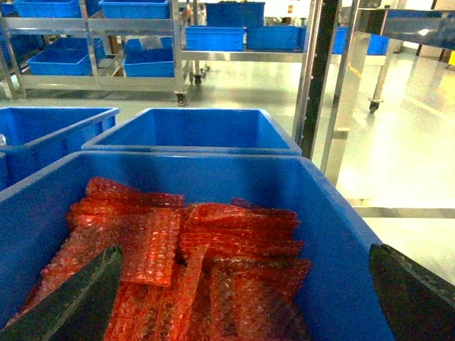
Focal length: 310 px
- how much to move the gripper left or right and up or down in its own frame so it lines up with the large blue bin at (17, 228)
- Go 0.214 m left and 0.120 m down.
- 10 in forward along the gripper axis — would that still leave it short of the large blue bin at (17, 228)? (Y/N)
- N
